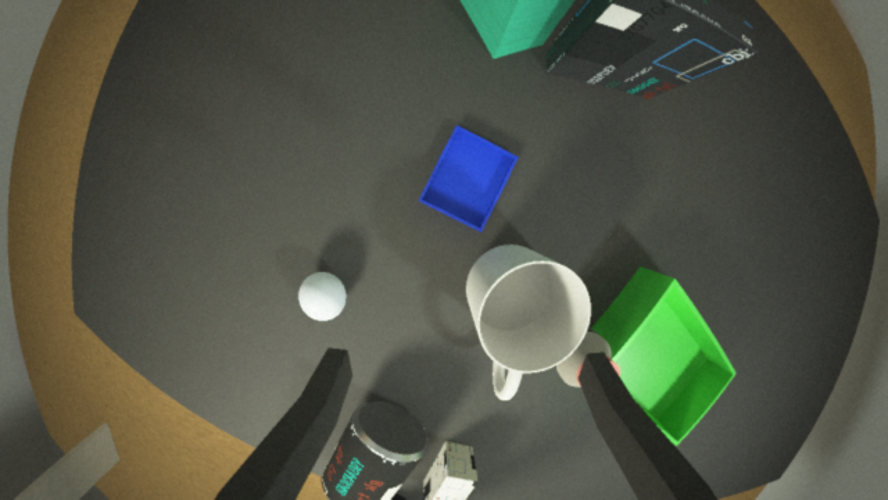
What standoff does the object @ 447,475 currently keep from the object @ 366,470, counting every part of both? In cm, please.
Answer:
Approx. 2.8 centimeters
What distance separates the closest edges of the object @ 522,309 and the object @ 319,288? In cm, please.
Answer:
Approx. 10.0 centimeters
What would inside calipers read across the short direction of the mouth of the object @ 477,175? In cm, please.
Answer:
Approx. 5.2 centimeters
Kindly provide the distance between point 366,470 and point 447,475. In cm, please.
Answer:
Approx. 7.7 centimeters
